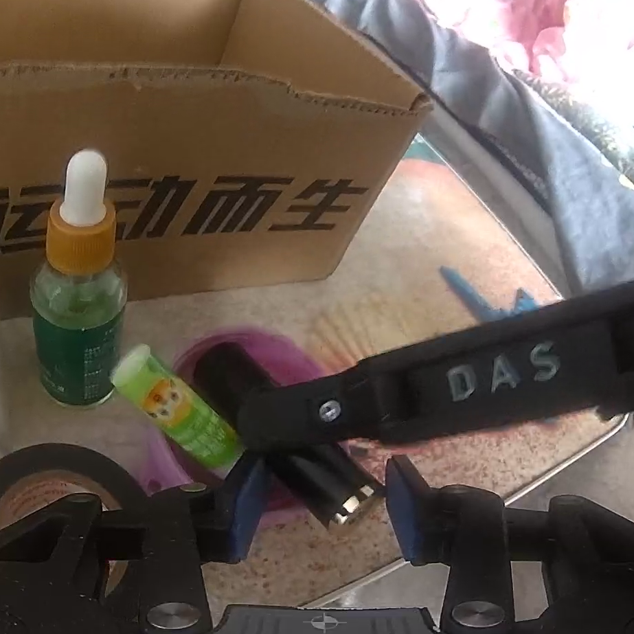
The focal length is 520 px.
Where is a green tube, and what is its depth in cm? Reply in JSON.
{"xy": [181, 409], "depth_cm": 14.5}
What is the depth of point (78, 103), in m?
0.121
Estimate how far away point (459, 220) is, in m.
0.367
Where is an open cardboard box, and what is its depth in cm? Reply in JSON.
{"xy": [119, 120], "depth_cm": 13.3}
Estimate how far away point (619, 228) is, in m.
0.386
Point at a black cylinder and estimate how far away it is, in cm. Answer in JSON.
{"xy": [319, 477], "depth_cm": 14.2}
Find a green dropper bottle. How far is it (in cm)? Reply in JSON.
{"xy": [78, 319], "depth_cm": 13.7}
